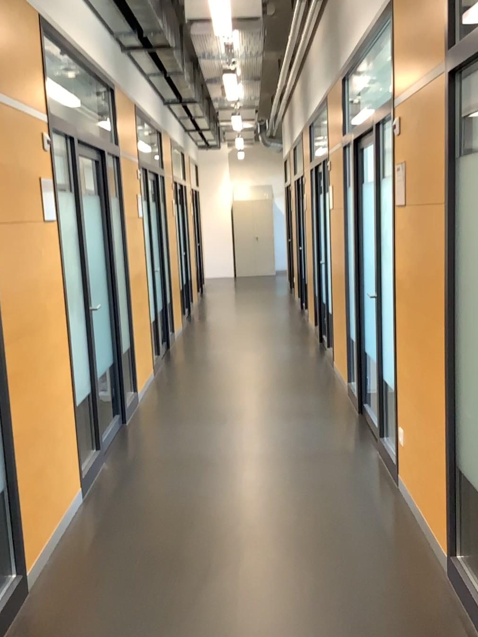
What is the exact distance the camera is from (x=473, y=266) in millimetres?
2678

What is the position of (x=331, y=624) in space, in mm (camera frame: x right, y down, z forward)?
(354, 1171, 2865)

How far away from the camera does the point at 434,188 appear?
3.17 m

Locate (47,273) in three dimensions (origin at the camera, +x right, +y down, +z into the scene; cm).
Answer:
(-95, -22, 378)

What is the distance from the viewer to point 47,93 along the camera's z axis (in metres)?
3.98

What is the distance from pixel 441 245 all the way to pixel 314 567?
1.52 m

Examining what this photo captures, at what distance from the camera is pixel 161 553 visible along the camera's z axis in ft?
11.6

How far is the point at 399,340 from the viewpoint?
3613 millimetres

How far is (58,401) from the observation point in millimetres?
3873

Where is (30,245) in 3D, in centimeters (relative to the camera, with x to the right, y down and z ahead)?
(-95, -33, 349)

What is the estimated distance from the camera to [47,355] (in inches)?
147

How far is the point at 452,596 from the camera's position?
9.92 feet

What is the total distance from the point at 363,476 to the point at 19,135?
2697 mm

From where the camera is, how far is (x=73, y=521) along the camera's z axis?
13.0 ft

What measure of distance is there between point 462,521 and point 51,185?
8.47 ft

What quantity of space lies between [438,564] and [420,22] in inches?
92.4

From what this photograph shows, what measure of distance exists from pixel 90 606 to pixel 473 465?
1.64m
